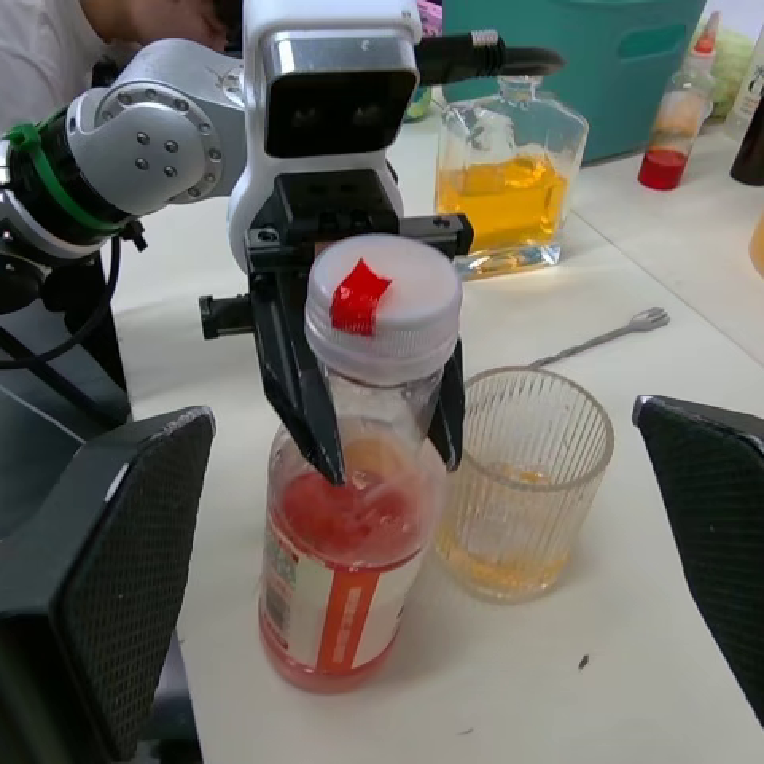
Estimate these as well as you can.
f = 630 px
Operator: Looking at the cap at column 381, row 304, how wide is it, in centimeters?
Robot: 3.7
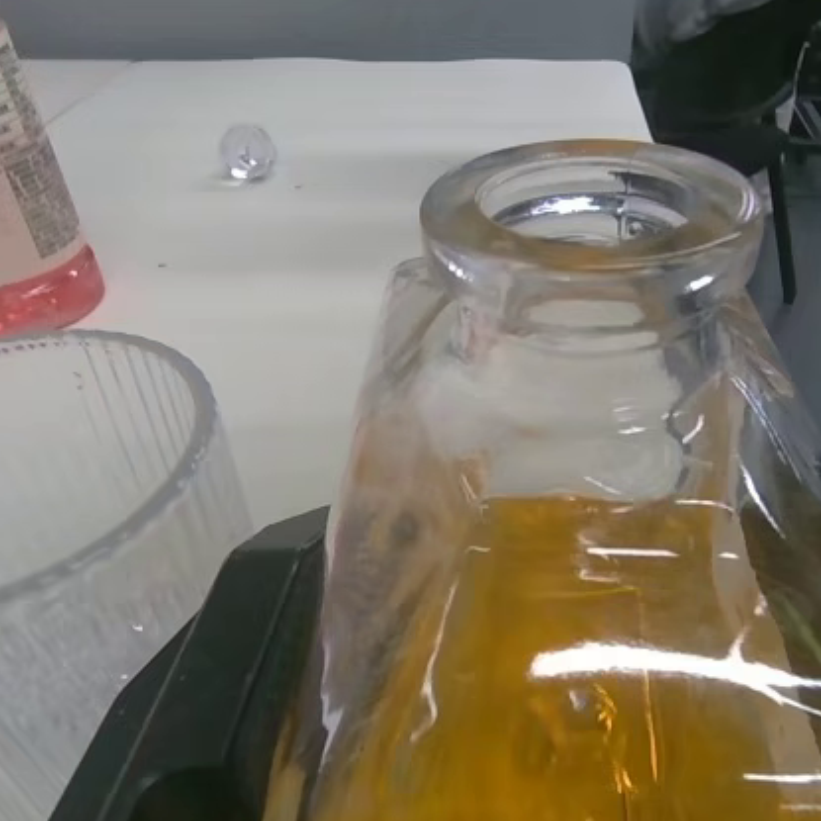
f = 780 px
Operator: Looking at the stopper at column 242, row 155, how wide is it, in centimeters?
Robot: 3.1
